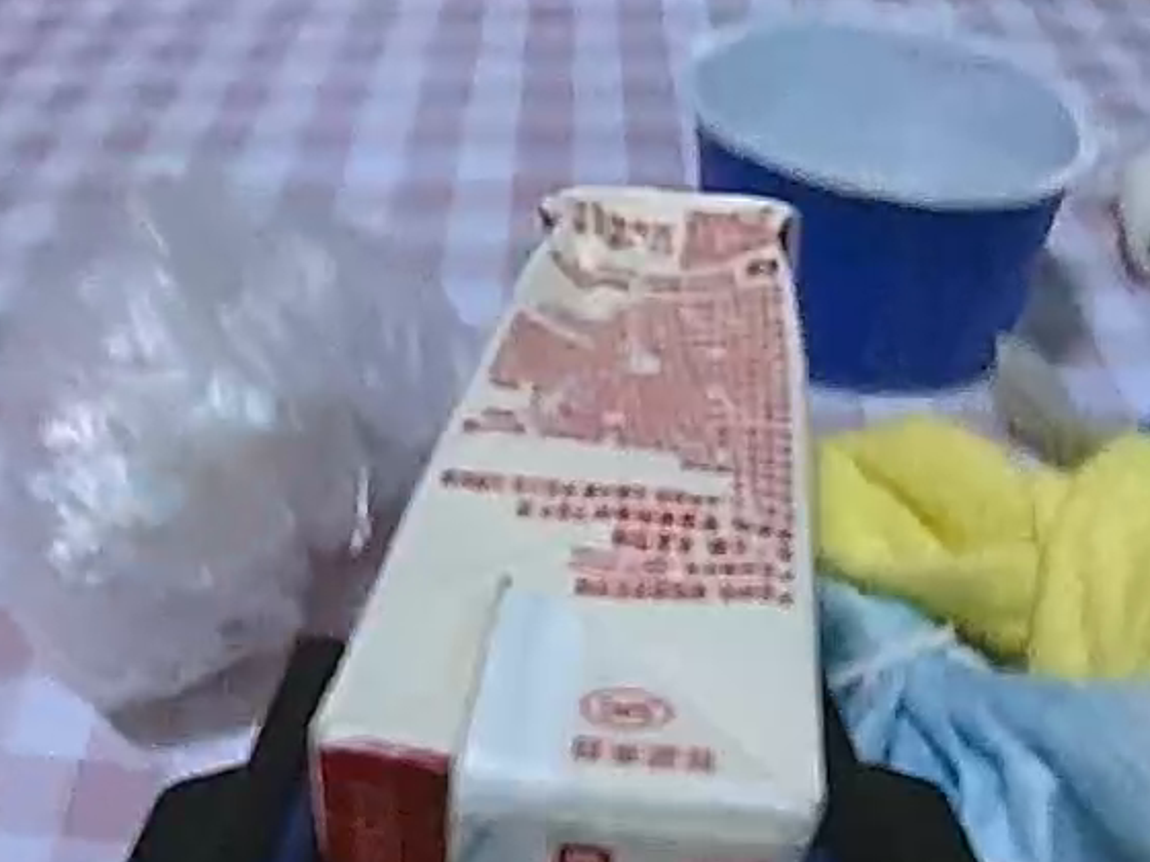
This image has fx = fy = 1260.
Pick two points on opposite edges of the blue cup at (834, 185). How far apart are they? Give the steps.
Physical span: about 7.2 cm
Edge pixels: (693, 123), (1033, 272)
Span in the image = sqrt((1033 - 693)^2 + (272 - 123)^2) = 371 px
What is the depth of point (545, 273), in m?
0.153
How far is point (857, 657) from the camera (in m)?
0.161
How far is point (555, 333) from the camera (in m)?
0.140
